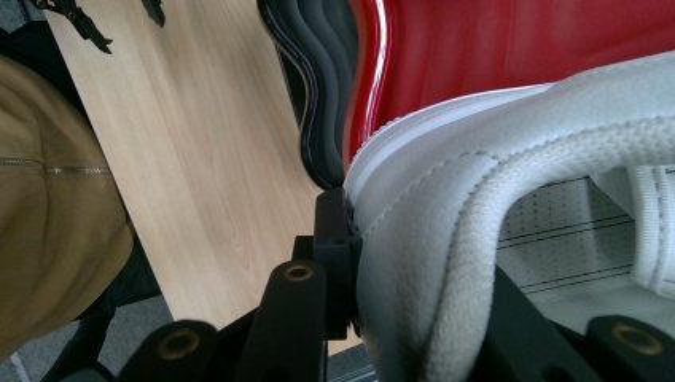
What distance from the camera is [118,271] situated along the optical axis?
0.519m

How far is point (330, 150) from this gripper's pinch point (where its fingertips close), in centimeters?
29.0

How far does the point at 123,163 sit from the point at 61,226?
0.106 meters

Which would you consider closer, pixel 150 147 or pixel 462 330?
pixel 462 330

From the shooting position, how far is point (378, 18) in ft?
0.583

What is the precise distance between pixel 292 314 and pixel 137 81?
1.553ft

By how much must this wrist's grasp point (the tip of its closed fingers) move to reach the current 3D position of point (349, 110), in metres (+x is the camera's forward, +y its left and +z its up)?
(0.083, 0.002, 0.052)

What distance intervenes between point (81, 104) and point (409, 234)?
0.530 m

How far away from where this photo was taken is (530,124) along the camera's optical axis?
62mm

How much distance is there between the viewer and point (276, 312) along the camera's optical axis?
63 mm

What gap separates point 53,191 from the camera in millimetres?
420

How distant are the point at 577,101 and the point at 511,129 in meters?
0.011

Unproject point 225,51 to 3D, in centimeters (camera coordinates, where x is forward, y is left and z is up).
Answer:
(45.2, 14.7, 18.3)

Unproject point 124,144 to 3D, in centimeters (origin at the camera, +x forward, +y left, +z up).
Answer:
(44.1, 27.2, 6.0)

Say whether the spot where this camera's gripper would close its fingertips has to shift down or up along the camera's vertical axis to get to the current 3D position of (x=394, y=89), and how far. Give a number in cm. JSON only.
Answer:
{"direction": "up", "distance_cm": 6.2}

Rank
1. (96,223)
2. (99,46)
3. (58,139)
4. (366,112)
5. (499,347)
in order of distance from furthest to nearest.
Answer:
(96,223)
(58,139)
(99,46)
(366,112)
(499,347)

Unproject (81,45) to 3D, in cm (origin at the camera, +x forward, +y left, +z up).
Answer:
(41.7, 31.0, 17.7)

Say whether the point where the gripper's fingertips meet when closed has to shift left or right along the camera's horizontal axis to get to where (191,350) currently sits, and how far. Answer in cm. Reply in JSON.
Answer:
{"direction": "left", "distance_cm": 3.3}

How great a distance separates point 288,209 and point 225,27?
0.839 ft

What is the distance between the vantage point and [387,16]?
178 mm

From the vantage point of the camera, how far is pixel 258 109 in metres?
0.470

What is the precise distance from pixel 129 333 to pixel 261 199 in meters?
0.932

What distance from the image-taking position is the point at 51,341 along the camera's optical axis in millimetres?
1030

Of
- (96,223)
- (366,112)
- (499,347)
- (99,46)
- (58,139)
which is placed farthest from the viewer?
(96,223)

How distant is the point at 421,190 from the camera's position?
69 mm

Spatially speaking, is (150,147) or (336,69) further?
(150,147)

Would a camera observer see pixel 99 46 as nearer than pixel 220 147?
Yes
